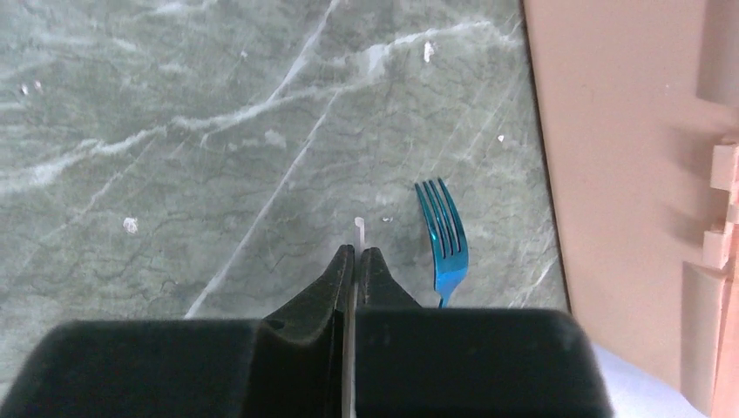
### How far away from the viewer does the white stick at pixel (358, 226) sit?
0.171 meters

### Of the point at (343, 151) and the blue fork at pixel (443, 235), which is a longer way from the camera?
the blue fork at pixel (443, 235)

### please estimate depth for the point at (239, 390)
0.031 meters

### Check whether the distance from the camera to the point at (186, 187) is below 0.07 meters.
nope

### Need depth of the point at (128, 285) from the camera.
0.118 meters

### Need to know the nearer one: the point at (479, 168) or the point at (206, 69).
the point at (206, 69)

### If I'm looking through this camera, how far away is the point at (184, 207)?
0.124 meters

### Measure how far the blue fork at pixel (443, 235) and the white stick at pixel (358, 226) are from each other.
0.044 meters

